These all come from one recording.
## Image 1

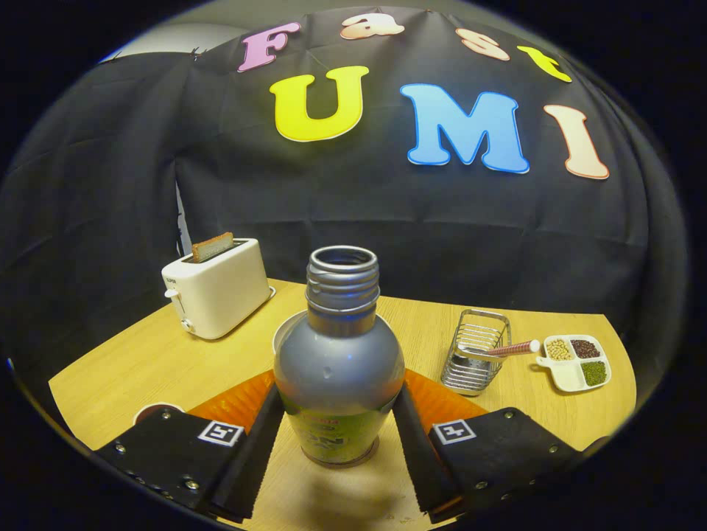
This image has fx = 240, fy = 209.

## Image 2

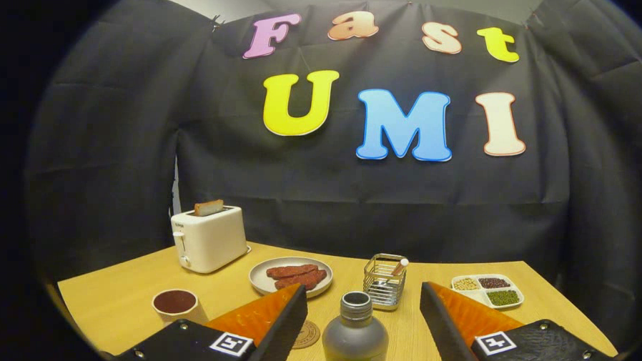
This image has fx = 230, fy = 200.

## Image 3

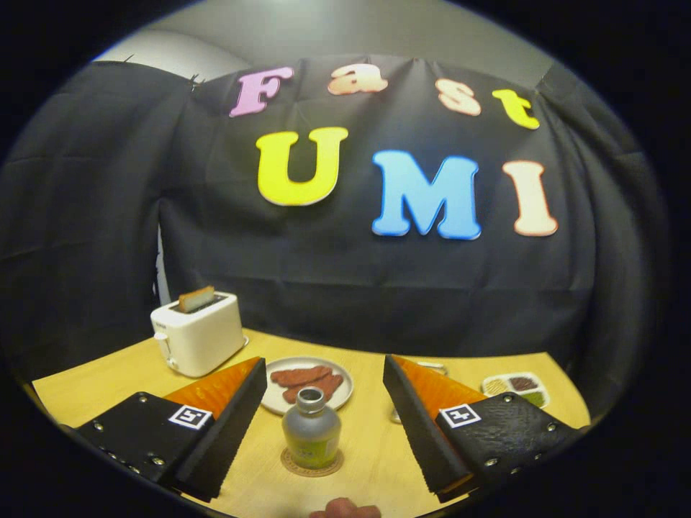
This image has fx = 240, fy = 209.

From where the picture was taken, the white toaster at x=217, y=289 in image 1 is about 39 cm away.
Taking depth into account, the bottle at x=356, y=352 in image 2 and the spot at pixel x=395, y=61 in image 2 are 99 cm apart.
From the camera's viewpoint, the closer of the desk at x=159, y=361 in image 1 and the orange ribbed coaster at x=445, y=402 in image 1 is the orange ribbed coaster.
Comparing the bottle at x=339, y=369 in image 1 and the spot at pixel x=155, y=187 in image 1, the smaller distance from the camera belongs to the bottle at x=339, y=369 in image 1.
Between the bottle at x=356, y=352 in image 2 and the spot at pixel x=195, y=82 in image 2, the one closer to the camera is the bottle at x=356, y=352 in image 2.
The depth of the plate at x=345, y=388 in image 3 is 38 cm.
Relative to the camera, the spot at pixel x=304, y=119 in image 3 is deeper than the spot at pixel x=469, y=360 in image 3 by 18 cm.
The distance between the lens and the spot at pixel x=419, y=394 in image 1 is 10 cm.
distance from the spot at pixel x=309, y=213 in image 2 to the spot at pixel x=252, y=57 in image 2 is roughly 90 cm
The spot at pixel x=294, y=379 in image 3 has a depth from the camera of 40 cm.
